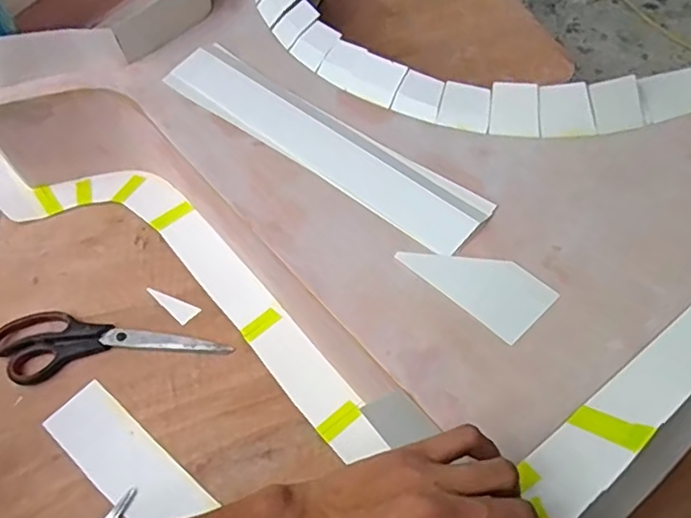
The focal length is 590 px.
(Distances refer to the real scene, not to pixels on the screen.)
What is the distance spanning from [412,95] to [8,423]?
1.627 feet

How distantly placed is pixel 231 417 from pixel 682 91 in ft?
1.711

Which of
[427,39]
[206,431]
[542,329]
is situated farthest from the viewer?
[427,39]

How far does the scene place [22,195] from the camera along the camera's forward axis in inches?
28.34

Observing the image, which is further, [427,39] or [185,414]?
[427,39]

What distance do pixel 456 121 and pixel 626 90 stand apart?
157 mm

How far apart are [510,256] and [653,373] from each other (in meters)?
0.131

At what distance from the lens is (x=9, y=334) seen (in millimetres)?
604

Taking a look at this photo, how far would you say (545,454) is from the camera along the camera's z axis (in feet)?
1.255

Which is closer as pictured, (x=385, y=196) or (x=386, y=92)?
(x=385, y=196)

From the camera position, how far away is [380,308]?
1.503 feet

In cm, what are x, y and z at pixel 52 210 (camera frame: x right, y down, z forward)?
(-35.3, -5.9, 71.6)

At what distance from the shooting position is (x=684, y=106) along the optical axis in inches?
21.82

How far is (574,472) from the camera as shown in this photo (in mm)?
364

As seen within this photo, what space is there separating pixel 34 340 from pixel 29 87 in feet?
0.872

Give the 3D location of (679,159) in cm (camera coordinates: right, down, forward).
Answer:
(29.7, -8.8, 52.9)

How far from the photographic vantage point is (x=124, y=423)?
1.814 feet

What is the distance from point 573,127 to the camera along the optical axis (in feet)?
1.791

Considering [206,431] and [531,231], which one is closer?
[531,231]

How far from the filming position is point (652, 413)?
376mm

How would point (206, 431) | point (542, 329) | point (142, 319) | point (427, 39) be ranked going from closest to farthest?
point (542, 329), point (206, 431), point (142, 319), point (427, 39)

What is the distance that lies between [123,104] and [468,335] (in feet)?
1.506

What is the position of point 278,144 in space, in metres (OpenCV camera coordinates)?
(-0.063, -0.107, 0.556)
